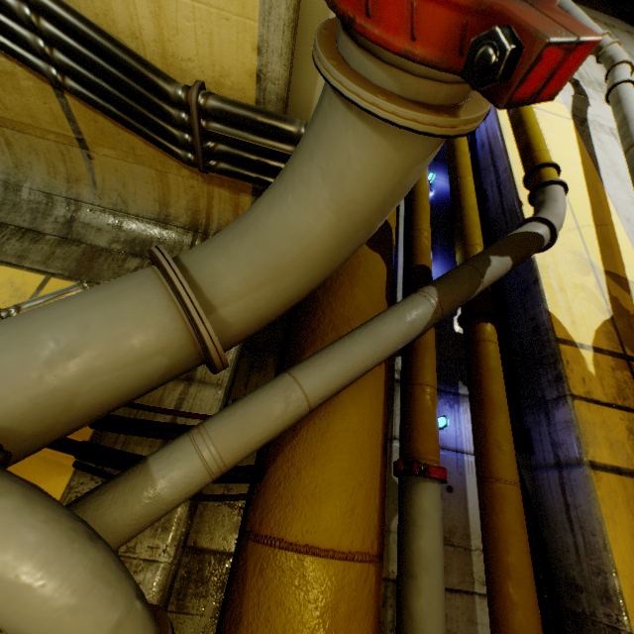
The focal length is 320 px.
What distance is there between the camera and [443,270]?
3.32 m

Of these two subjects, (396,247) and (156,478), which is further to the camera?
(396,247)

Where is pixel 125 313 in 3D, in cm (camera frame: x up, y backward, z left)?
(1, -119, 72)

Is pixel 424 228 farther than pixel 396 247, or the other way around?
pixel 396 247

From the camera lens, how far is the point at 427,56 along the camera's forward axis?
809 mm

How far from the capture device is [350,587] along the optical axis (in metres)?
1.33

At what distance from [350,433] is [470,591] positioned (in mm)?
1454

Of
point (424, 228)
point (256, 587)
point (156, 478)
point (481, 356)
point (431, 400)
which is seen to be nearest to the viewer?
point (156, 478)

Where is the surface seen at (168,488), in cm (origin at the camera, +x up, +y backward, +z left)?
(-68, -125, 59)

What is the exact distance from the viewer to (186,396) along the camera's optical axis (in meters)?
1.79

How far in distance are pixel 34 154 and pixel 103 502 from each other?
216cm

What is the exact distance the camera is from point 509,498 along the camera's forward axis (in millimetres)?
1933

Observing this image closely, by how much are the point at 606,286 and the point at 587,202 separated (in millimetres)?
1308

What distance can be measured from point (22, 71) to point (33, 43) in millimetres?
347

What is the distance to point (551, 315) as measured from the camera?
8.86 ft

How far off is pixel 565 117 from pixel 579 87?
1463 mm

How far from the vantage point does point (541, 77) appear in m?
0.77

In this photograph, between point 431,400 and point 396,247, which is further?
point 396,247

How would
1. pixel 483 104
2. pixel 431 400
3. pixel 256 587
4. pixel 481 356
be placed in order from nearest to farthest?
1. pixel 483 104
2. pixel 256 587
3. pixel 431 400
4. pixel 481 356

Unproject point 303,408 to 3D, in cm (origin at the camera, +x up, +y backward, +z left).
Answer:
(-44, -153, 6)

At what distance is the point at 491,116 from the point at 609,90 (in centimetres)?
164

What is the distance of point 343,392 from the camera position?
1712 millimetres

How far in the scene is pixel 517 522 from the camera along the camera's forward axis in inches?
73.7
